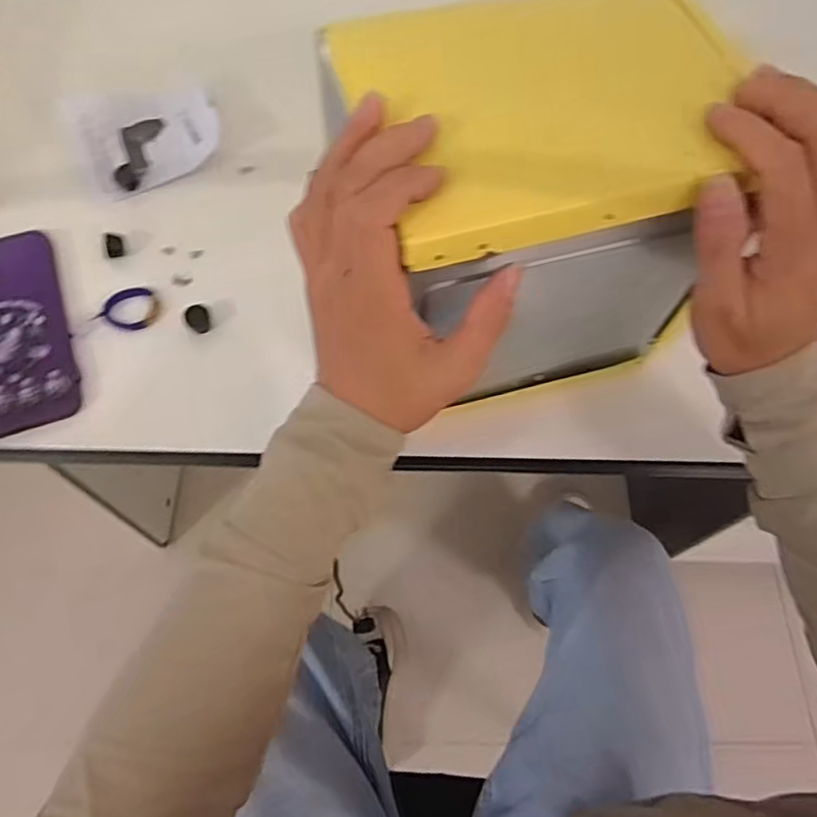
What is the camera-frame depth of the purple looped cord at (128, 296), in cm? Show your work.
Opposite edges: (100, 310), (161, 310)
Real size across the view ~ 4.4 cm
Size in the image = 161 - 100 = 61 px
Focal length ~ 630 px
Depth = focal length * real size / size in the image = 630 * 4.4 / 61 = 45.4 cm
